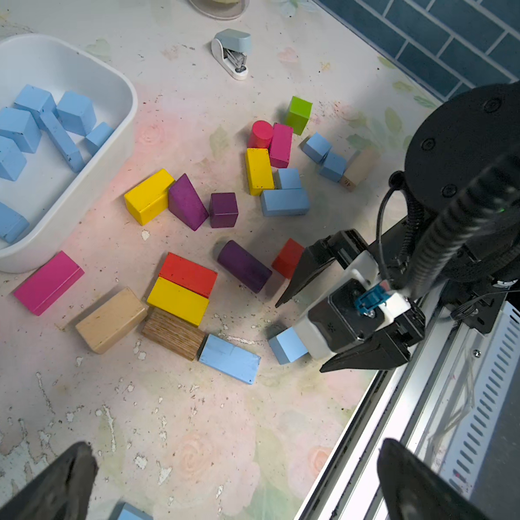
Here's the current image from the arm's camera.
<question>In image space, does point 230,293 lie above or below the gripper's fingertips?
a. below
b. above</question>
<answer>b. above</answer>
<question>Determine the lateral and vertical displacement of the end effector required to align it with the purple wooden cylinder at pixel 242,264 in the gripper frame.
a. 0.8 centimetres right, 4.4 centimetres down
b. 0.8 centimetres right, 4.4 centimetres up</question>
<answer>a. 0.8 centimetres right, 4.4 centimetres down</answer>
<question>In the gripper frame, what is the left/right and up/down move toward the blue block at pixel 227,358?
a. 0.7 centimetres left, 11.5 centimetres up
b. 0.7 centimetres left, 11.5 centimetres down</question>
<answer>b. 0.7 centimetres left, 11.5 centimetres down</answer>
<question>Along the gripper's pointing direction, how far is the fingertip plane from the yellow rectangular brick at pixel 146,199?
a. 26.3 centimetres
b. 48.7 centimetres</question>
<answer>a. 26.3 centimetres</answer>
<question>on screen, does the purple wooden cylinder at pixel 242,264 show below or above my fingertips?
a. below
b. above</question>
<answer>b. above</answer>
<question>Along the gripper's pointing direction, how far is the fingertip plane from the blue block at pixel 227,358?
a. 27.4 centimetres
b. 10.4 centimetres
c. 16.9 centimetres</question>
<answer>c. 16.9 centimetres</answer>
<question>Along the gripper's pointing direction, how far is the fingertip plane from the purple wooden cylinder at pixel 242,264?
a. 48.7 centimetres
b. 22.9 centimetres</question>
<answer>b. 22.9 centimetres</answer>
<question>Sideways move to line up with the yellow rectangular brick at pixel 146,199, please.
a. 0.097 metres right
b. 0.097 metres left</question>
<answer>b. 0.097 metres left</answer>
